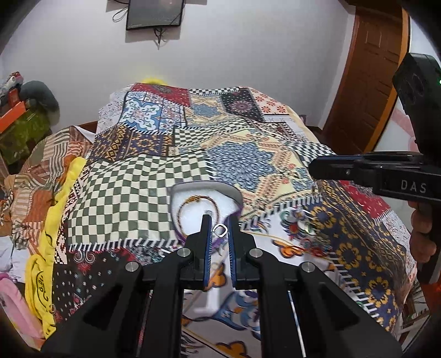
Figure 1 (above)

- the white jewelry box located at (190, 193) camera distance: 230 mm
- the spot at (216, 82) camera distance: 1277 mm
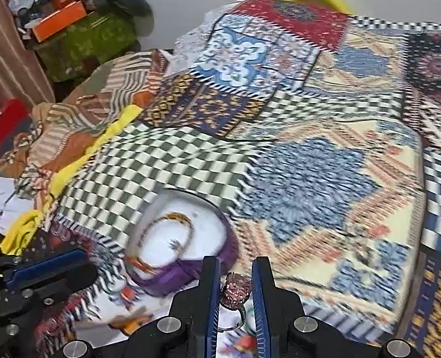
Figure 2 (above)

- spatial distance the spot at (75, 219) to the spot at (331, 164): 314 mm
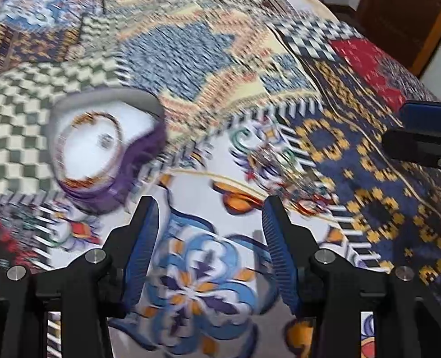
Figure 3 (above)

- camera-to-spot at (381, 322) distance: 64 mm
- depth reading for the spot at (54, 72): 261 mm
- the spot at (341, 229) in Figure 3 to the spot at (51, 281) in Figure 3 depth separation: 87 mm
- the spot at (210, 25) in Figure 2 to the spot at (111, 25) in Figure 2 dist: 1153 mm
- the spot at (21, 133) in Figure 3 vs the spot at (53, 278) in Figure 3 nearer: the spot at (53, 278) in Figure 3
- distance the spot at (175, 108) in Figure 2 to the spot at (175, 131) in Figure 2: 82 mm
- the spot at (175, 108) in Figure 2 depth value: 472 mm
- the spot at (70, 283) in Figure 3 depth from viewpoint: 68 mm
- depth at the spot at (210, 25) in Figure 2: 571 mm
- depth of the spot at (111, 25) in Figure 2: 1425 mm
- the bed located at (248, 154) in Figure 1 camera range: 320 mm
